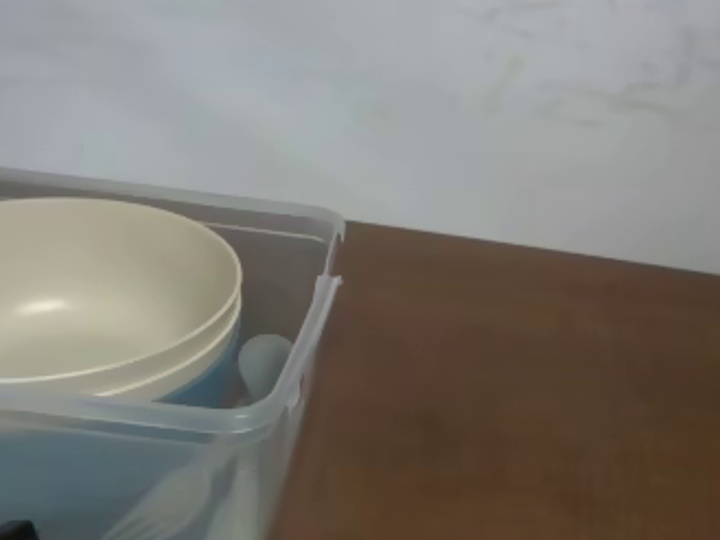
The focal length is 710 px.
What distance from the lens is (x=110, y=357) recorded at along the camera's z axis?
37.2 centimetres

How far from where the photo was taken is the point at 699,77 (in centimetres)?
54.3

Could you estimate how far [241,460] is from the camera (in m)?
0.244

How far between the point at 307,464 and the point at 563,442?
142mm

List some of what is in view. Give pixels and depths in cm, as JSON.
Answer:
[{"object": "white fork", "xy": [154, 517], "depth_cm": 26.3}]

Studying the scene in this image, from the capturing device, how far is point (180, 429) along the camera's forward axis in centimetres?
23.2

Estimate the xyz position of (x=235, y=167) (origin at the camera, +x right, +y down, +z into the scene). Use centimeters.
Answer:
(-11.1, -9.2, 64.9)

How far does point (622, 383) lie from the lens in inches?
17.45

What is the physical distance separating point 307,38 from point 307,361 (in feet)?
1.260

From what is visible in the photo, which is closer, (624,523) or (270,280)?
(624,523)

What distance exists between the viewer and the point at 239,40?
597 mm

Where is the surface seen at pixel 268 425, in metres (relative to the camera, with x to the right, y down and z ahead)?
(-0.031, 0.052, 0.238)

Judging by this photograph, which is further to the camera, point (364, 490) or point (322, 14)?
point (322, 14)

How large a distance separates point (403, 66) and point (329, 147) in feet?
0.312

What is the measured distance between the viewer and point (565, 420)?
40.4 centimetres

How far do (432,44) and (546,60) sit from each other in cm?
9.1

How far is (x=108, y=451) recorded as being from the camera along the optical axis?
0.243 m

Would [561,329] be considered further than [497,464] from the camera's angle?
Yes
